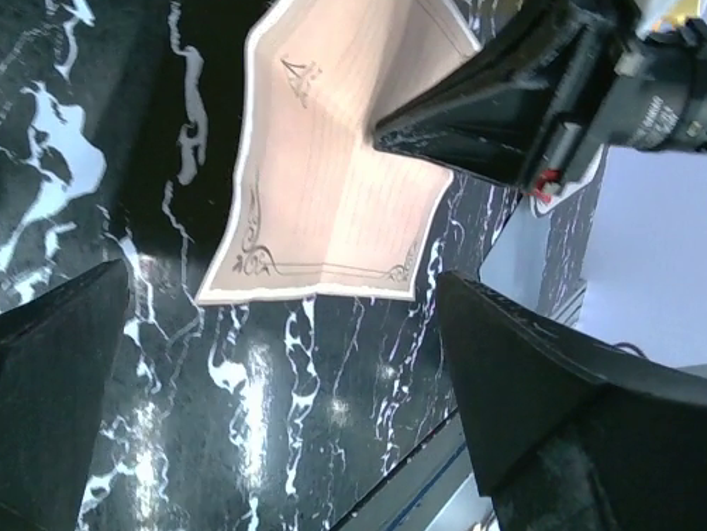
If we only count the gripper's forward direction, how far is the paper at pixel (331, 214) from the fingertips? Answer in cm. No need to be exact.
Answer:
11 cm along the approach axis.
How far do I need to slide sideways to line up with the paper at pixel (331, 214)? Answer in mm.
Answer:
23 mm to the right, more or less.
